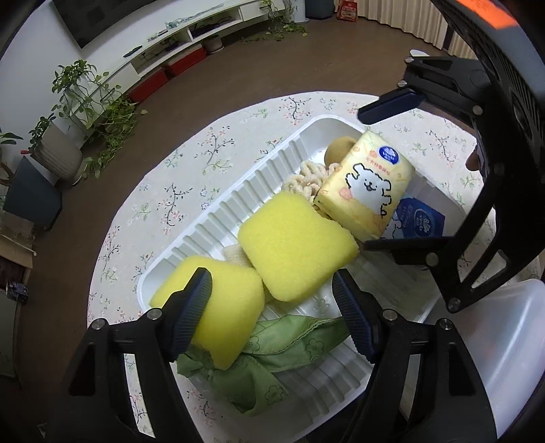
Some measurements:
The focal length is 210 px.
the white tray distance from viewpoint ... 127 millimeters
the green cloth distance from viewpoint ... 119 millimeters
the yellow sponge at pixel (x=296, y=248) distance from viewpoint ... 133 millimeters
